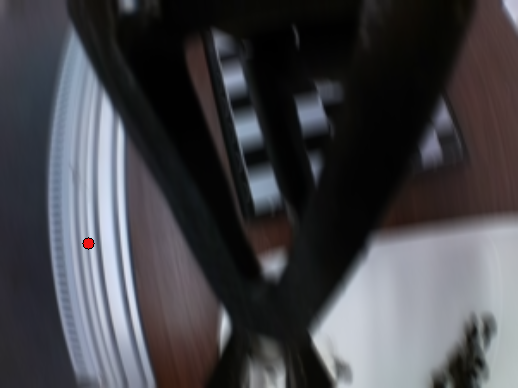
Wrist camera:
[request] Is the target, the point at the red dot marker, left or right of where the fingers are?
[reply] Left
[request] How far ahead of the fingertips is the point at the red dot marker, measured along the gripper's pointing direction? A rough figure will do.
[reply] 17 centimeters
